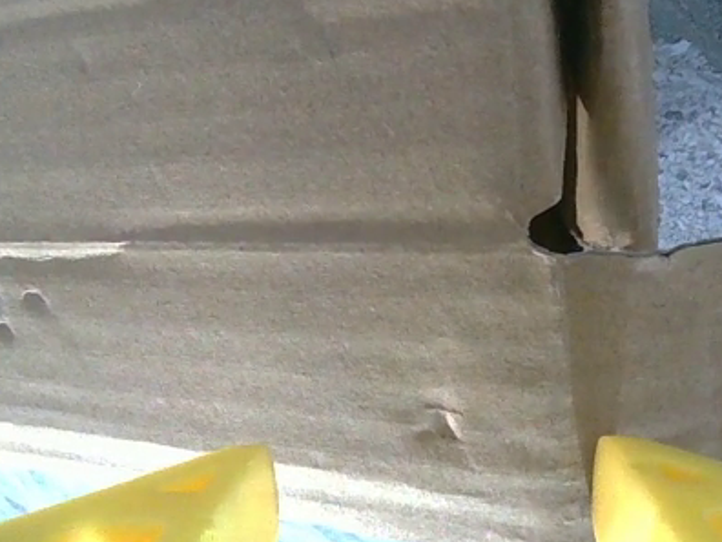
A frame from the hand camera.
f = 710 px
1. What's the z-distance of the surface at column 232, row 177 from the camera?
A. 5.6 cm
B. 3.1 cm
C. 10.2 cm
C
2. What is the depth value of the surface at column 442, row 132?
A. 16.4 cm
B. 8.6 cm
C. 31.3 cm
B
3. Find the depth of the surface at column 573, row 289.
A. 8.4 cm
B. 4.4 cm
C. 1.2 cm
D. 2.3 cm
A
